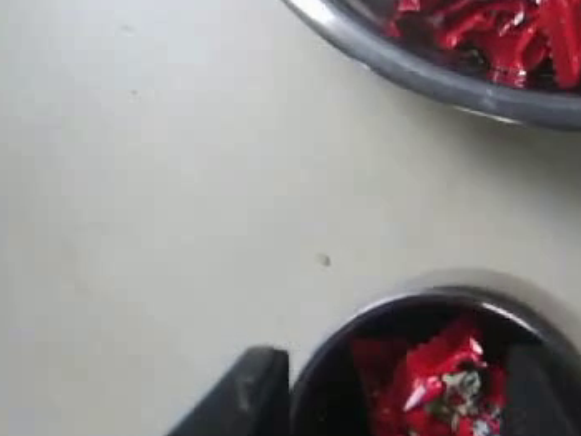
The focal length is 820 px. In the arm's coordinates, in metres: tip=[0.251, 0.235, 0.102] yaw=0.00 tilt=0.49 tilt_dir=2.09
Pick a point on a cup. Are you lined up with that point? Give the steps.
Cup: pixel (457, 294)
Going straight down, the gripper lands at: (454, 361)
Offset right in the image ≈ 0.002 m
Offset up in the image ≈ 0.014 m
Image right, in the arm's axes = (cos(yaw), sin(yaw)) = (cos(0.00), sin(0.00)) = (1.000, 0.000)
Image up, in the arm's axes = (-sin(yaw), cos(yaw)) = (0.000, 1.000)
Move = offset right × image right + offset up × image up = 0.002 × (1.000, 0.000) + 0.014 × (0.000, 1.000) = (0.002, 0.014) m
New position = tip + move = (0.251, 0.235) + (0.002, 0.014) = (0.253, 0.249) m
Length of the move = √(0.002² + 0.014²) = 0.014 m
Lined up (within 0.02 m)? 0.014 < 0.02, so yes
